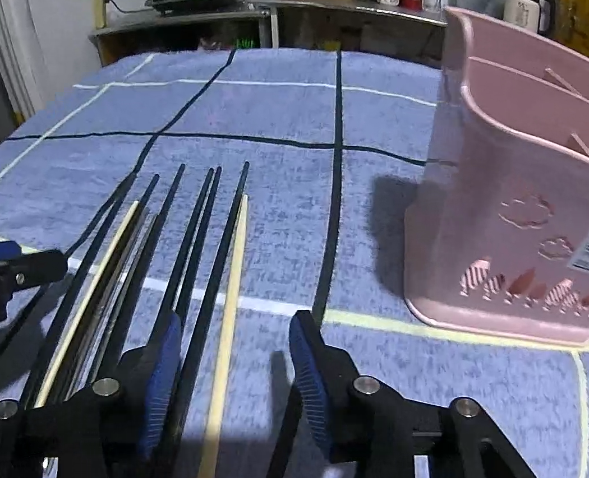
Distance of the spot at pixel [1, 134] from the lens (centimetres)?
It's 138.8cm away.
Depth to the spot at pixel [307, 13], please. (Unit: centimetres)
Roughly 121.5cm.
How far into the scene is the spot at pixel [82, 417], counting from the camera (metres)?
0.057m.
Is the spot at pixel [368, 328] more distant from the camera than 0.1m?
yes
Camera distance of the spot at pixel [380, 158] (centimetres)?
Around 27.0cm.
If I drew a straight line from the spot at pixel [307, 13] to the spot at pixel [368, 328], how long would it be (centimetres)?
approx 143.2cm
